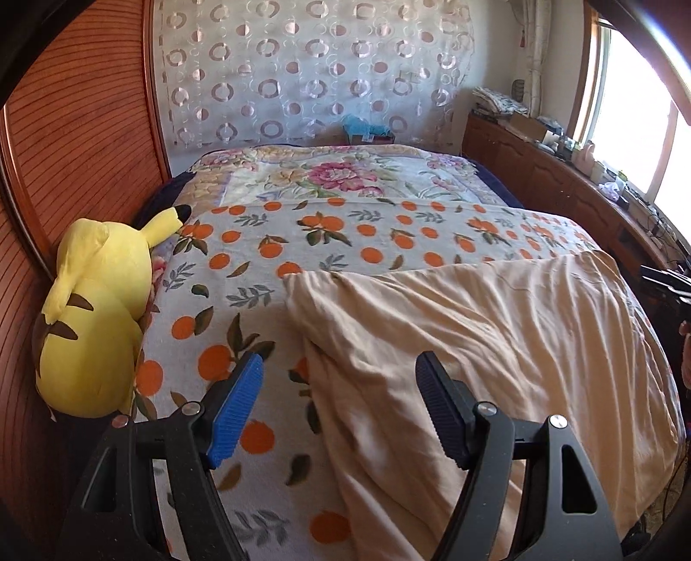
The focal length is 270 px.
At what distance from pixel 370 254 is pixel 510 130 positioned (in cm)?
183.8

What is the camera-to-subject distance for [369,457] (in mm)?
110

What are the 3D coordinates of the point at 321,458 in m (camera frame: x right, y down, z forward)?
(-0.009, 0.089, 0.121)

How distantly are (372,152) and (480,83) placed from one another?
134.5cm

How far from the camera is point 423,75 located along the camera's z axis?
1320 mm

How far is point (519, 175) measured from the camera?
1278 mm

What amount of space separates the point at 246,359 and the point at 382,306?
3.61 inches

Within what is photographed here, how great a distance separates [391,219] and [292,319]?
6.38 inches

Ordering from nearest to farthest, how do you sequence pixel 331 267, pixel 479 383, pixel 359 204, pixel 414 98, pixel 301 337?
pixel 479 383 → pixel 301 337 → pixel 331 267 → pixel 359 204 → pixel 414 98

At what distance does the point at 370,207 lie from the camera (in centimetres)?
28.2

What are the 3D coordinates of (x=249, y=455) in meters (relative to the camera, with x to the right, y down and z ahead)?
(-0.047, 0.088, 0.117)

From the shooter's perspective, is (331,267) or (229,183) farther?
(229,183)

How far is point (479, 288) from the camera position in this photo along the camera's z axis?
0.204m

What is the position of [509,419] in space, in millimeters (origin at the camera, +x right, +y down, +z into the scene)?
(53, 40, 63)

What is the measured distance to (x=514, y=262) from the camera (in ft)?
0.754

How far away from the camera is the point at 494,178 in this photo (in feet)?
3.520

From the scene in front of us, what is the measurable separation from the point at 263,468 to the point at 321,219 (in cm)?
22.1

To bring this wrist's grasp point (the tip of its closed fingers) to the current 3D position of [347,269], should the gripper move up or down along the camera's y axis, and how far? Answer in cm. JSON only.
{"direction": "up", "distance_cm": 5.2}

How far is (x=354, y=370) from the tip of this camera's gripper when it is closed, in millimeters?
13

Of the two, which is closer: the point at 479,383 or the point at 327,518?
the point at 327,518

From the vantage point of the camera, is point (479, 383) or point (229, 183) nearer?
point (479, 383)

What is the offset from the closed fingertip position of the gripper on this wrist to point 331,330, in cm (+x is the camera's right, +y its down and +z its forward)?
(-0.3, -1.2, 2.1)

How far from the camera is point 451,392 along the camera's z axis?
0.081 m

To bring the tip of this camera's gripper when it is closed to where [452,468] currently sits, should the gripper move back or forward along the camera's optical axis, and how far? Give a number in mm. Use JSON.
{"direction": "back", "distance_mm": 31}

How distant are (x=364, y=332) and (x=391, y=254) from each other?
10.0 cm

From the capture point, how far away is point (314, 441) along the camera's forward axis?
0.416 ft

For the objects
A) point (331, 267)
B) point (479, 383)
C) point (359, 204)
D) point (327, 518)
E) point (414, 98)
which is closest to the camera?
point (327, 518)
